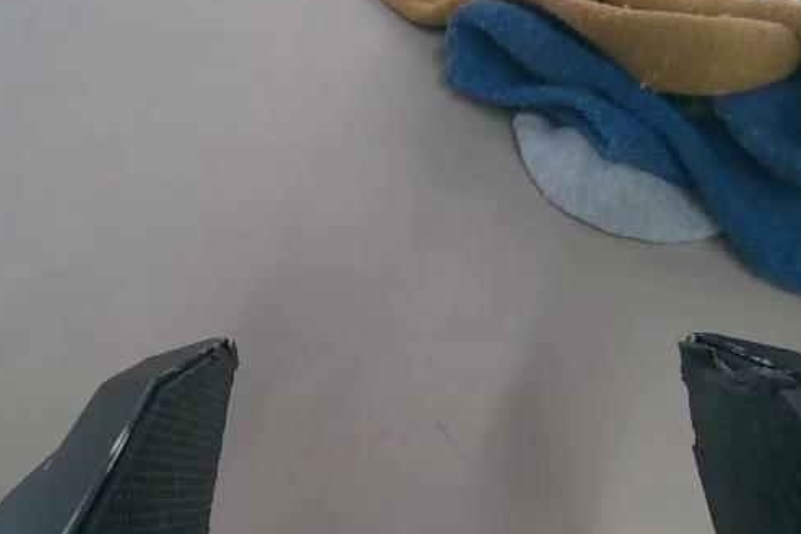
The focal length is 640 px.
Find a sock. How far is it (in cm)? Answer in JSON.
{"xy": [613, 197], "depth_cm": 21.2}
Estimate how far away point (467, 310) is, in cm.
17.8
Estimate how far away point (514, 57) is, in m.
0.224
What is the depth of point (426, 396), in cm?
16.0
